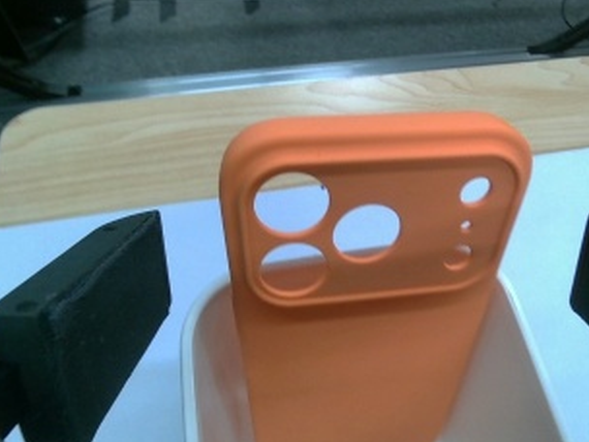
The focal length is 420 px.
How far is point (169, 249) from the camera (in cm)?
22.9
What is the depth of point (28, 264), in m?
0.218
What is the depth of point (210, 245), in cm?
23.1
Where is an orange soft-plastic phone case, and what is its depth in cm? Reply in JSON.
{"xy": [357, 322], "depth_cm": 12.1}
